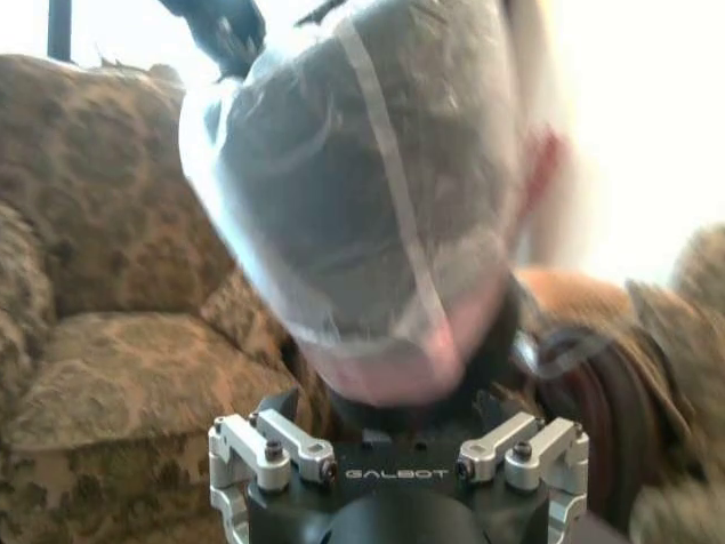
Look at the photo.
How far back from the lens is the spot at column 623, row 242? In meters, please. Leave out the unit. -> 1.70
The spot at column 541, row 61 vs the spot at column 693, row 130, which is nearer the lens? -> spot at column 693, row 130
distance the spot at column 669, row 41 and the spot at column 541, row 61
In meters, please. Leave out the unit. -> 0.61
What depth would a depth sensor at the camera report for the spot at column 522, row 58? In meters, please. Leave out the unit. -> 2.22
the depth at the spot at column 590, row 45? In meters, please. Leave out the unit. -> 1.90
